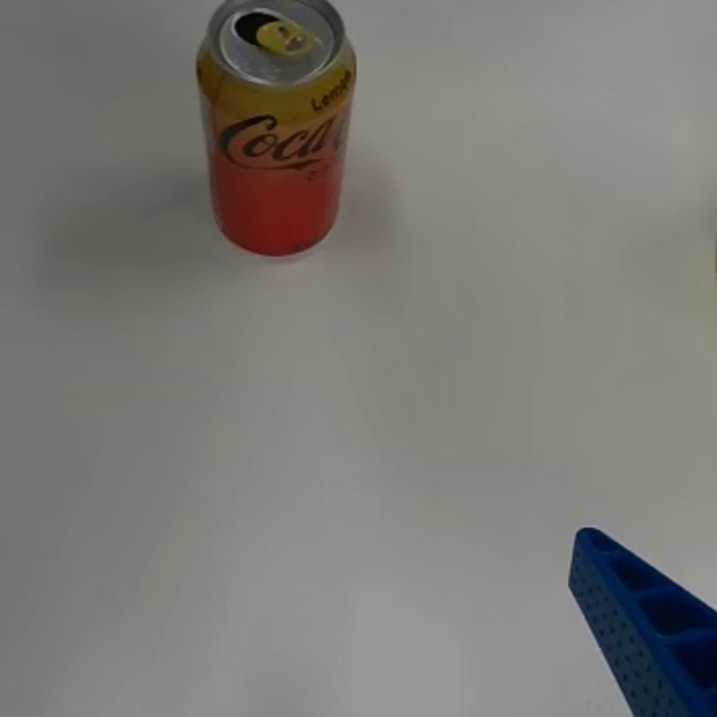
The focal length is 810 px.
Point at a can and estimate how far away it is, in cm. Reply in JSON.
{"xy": [276, 88], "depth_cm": 30.0}
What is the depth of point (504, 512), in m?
0.352
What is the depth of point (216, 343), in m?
0.381
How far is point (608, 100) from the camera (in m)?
0.459
